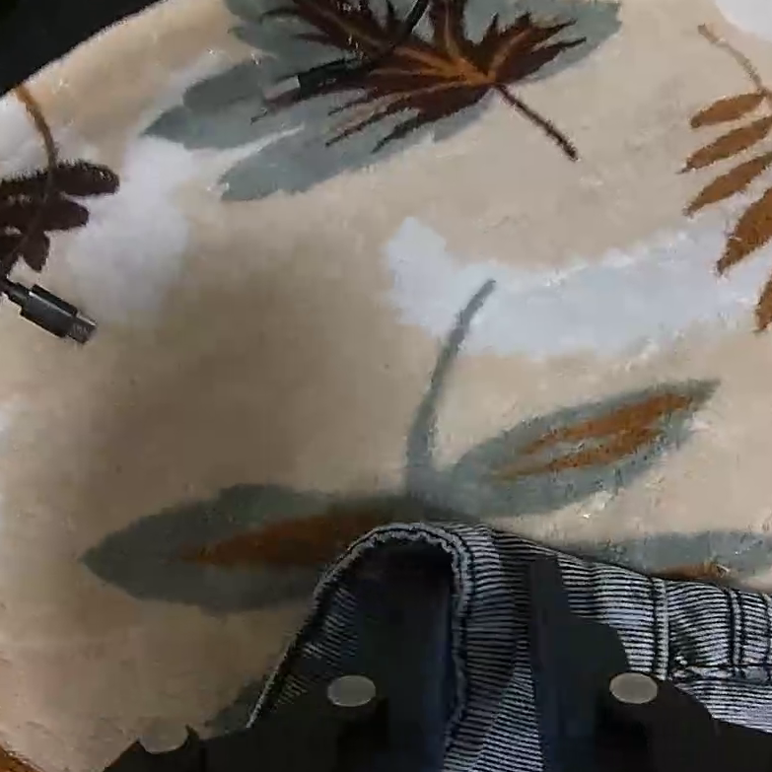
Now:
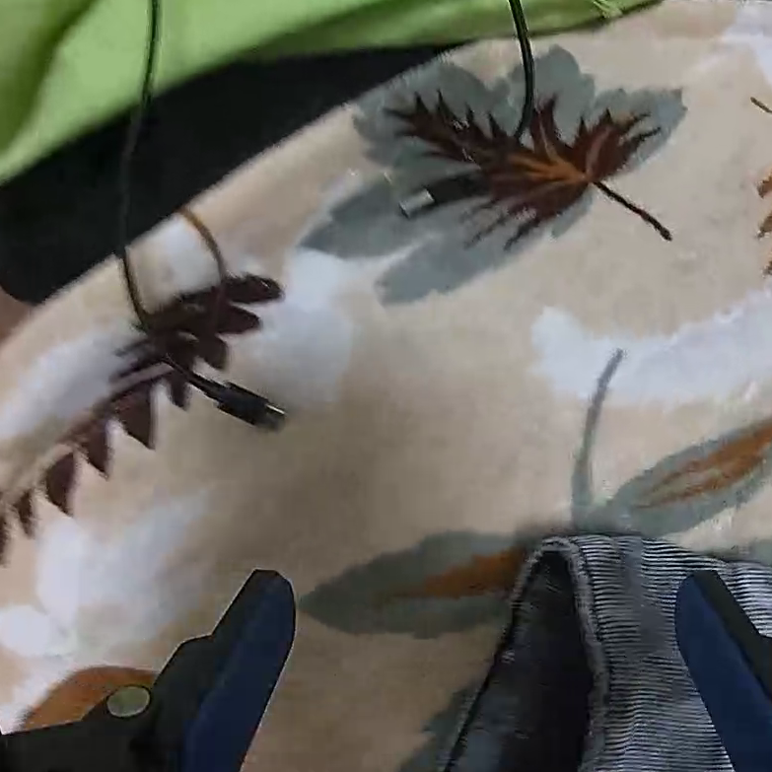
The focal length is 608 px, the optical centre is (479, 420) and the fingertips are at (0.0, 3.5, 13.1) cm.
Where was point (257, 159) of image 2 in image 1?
[108, 30]
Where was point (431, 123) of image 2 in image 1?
[315, 3]
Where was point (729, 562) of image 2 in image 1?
[590, 562]
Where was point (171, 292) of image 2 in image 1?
out of view
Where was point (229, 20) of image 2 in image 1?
out of view
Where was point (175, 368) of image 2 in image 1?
out of view
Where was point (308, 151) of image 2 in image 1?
[166, 24]
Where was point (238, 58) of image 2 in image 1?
out of view
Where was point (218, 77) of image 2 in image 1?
out of view
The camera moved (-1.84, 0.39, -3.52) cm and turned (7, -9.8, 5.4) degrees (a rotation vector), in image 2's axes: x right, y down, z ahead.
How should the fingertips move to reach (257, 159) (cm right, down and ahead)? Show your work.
Match in image 1: (108, 30)
Lens distortion: too large to triangulate
Estimated depth ≈ 20.3 cm
Right of the camera ≈ -8.4 cm
Down from the camera ≈ -9.9 cm
Offset = (right, down, depth) - fingertips = (-8.4, -9.9, 20.3) - (0.0, 3.5, 13.1) = (-8.4, -13.4, 7.2) cm
Would the fingertips close on that exact spot? no
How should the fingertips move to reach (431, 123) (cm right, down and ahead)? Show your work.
Match in image 1: (315, 3)
Lens distortion: too large to triangulate
Estimated depth ≈ 22.9 cm
Right of the camera ≈ -2.0 cm
Down from the camera ≈ -12.3 cm
Offset = (right, down, depth) - fingertips = (-2.0, -12.3, 22.9) - (0.0, 3.5, 13.1) = (-2.0, -15.8, 9.8) cm
Would the fingertips close on that exact spot? no
